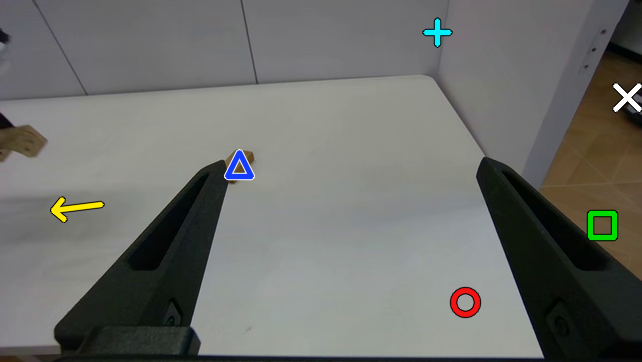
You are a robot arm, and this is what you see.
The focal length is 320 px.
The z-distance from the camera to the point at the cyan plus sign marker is 63.7 centimetres.
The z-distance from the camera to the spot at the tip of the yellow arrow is 41.6 centimetres.
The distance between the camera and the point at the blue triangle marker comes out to 44.4 centimetres.
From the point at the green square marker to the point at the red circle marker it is 171.0 centimetres.
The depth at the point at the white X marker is 240.6 centimetres.
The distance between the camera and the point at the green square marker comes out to 150.4 centimetres.
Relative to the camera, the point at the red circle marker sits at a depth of 27.8 centimetres.
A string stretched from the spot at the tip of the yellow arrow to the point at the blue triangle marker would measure 24.3 centimetres.
